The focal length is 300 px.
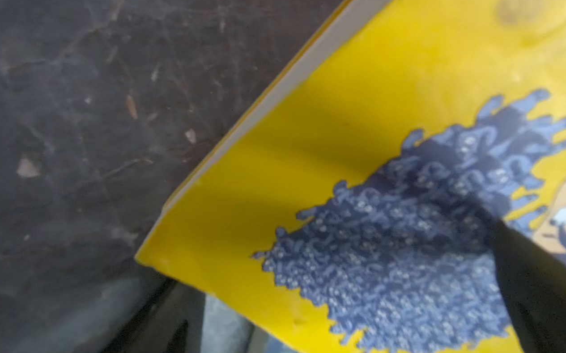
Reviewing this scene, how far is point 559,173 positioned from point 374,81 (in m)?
0.060

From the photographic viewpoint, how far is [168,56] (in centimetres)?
9.3

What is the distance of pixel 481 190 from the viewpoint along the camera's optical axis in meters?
0.090

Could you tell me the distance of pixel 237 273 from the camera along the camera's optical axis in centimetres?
9.4

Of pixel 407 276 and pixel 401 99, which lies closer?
pixel 401 99

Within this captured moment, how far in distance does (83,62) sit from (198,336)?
8.3 centimetres

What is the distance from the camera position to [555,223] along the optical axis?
98 millimetres

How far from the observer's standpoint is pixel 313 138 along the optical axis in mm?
77

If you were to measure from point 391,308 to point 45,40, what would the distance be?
0.129m

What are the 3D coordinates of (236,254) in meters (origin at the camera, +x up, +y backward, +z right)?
(-0.021, -0.092, -0.014)

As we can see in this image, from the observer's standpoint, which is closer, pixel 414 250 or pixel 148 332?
pixel 148 332

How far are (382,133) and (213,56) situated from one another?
6.5 cm

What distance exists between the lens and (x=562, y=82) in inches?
2.86

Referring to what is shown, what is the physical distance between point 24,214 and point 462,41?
0.115 metres

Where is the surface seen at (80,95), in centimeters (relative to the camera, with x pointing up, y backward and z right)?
(2.1, -7.8, -5.7)

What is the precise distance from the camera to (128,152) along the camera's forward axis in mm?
92

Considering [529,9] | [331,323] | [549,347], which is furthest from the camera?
[331,323]

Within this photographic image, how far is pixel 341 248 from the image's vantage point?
9.5 cm

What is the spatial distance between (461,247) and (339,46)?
0.071 m

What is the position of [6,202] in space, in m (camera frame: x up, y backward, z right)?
(-0.006, -0.073, -0.072)

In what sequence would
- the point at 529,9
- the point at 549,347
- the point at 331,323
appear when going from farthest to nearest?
the point at 331,323 > the point at 549,347 > the point at 529,9

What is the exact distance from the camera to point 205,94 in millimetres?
107

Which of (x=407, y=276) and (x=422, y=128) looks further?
(x=407, y=276)
